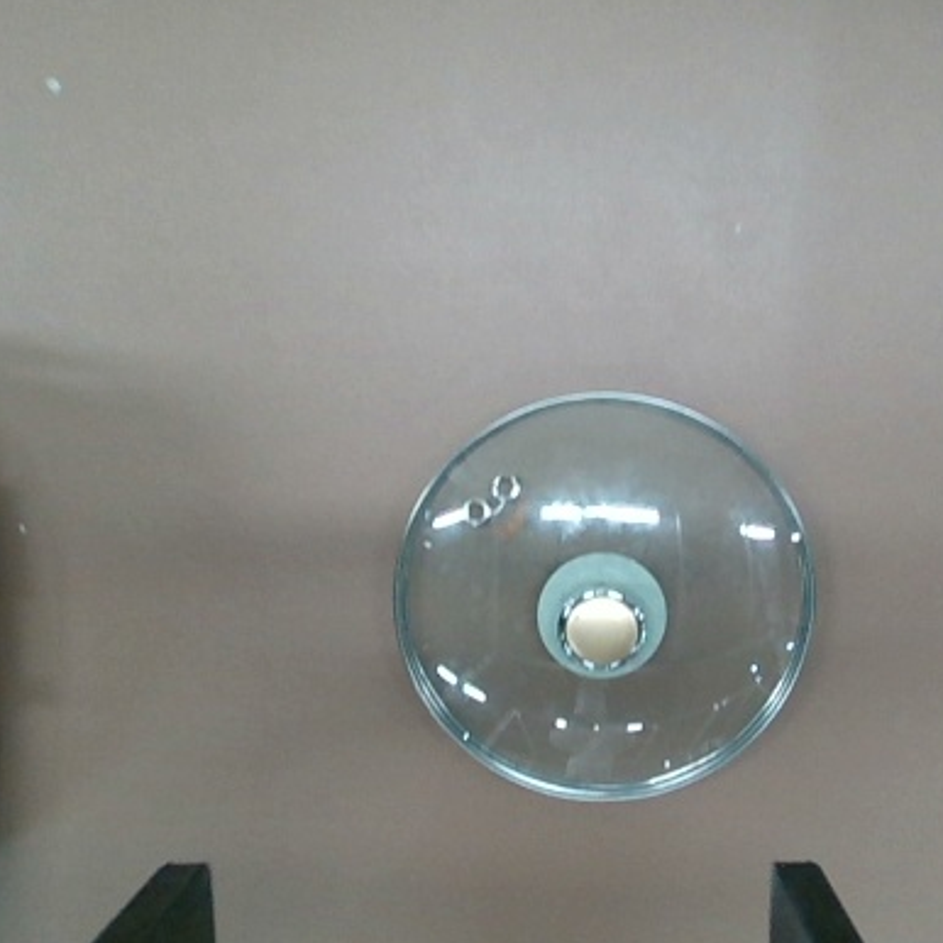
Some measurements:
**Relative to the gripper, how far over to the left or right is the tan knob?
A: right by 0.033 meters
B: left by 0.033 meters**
A

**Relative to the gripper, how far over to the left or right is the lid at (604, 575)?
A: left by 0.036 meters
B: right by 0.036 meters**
B

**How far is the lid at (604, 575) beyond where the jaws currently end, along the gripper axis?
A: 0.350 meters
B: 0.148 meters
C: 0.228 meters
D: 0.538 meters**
A

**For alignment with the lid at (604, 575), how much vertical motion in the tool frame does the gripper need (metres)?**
Up by 0.005 meters.

